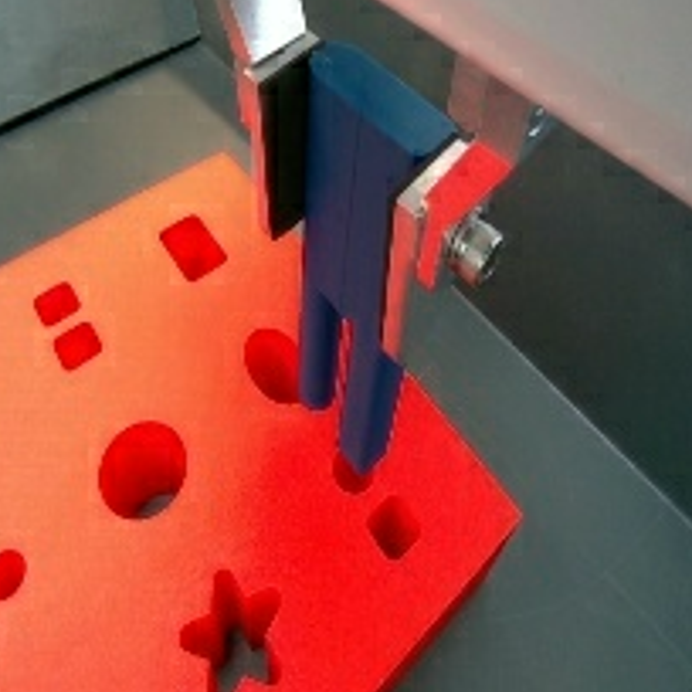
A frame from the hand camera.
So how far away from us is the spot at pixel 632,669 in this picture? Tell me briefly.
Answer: Close to 24.5 cm.
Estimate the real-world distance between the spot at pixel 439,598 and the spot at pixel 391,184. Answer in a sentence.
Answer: My estimate is 13.1 cm.
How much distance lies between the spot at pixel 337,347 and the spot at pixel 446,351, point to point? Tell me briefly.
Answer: 15.8 cm
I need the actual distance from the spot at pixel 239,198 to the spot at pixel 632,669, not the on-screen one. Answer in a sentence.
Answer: They're about 26.7 cm apart.
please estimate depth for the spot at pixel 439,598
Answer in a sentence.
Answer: The depth is 20.2 cm.
